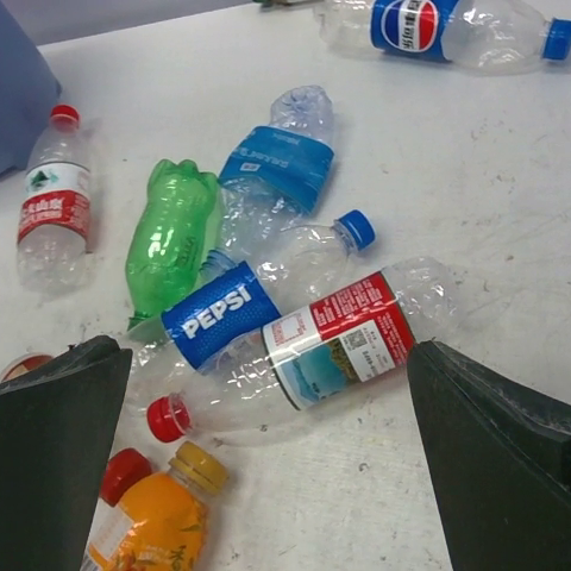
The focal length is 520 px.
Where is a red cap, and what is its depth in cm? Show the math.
Location: (169, 421)
Endpoints: (158, 398), (178, 439)
Apparent span = sqrt((178 - 158)^2 + (439 - 398)^2) = 46 px
Actual span ≈ 3.2 cm
Depth = focal length * actual span / apparent span = 520 * 3.2 / 46 = 36.2 cm
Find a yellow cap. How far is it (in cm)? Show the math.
Location: (193, 463)
Endpoints: (178, 451), (223, 485)
Apparent span = sqrt((223 - 178)^2 + (485 - 451)^2) = 56 px
Actual span ≈ 3.9 cm
Depth = focal length * actual span / apparent span = 520 * 3.9 / 56 = 36.2 cm
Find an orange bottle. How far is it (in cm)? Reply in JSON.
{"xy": [151, 540], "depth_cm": 31.3}
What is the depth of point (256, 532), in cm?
35.0
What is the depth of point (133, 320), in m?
0.431
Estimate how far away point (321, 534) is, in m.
0.335
